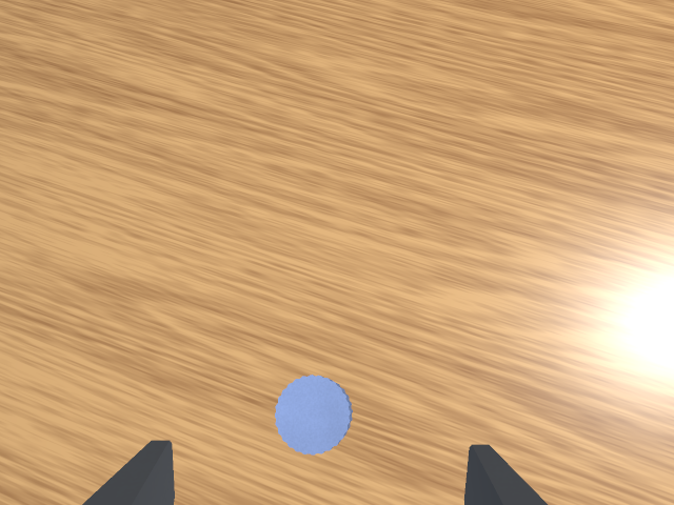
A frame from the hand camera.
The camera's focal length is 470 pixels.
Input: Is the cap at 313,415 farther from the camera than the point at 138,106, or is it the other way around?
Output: The point at 138,106
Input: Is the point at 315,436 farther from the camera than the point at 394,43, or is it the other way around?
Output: The point at 394,43
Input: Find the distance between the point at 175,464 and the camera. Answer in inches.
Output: 7.4 inches
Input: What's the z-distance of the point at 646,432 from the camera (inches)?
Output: 7.0 inches
